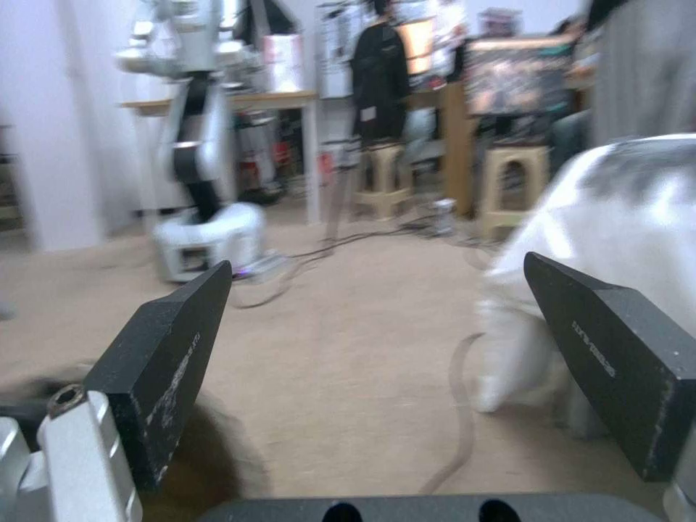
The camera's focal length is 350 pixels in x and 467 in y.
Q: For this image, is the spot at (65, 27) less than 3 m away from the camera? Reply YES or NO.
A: YES.
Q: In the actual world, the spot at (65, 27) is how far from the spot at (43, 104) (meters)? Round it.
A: 0.4
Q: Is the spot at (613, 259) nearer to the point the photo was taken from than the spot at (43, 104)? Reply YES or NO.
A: YES.
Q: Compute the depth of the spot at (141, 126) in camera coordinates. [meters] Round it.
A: 2.5
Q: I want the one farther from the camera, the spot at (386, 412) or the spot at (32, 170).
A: spot at (32, 170)
